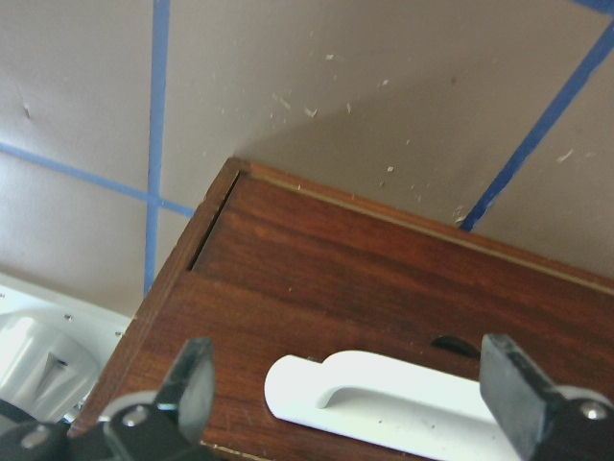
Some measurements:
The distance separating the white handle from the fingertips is 5 cm.
